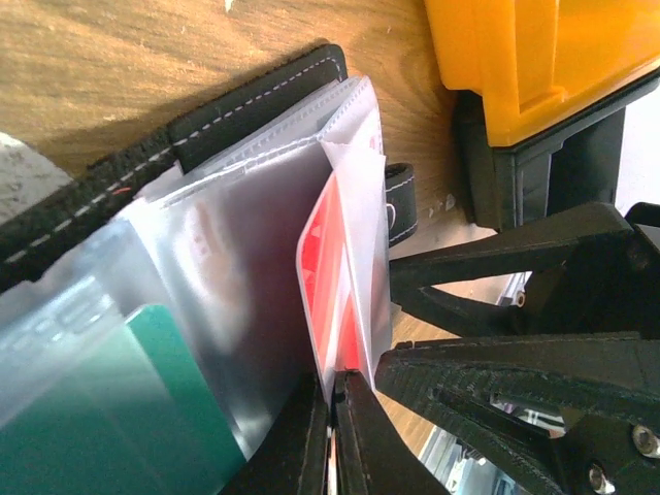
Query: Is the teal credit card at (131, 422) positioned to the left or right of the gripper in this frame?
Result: left
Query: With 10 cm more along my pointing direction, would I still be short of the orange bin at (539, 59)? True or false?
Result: false
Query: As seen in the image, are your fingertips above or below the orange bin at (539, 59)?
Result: below
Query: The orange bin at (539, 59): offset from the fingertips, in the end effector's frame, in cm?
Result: right 7.1 cm, up 7.2 cm, forward 7.9 cm
